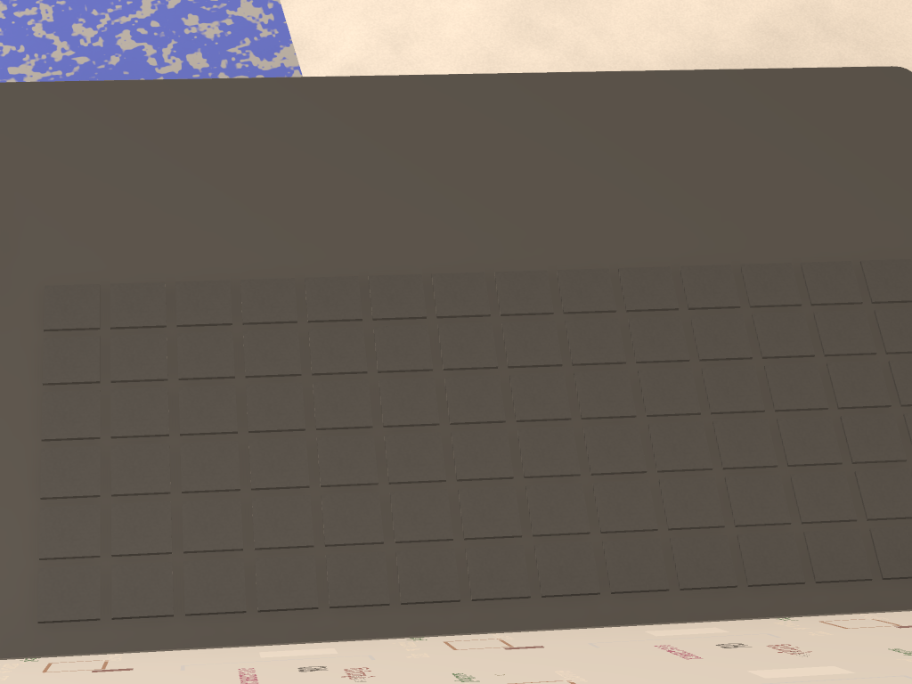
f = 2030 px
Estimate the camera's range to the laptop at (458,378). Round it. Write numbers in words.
Fifty-eight centimetres.
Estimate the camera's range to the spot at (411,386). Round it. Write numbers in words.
Fifty-eight centimetres.
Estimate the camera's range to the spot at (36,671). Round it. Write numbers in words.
Forty-eight centimetres.
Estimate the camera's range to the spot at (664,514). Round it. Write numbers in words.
Fifty-six centimetres.
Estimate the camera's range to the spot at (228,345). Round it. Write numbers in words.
Fifty-eight centimetres.
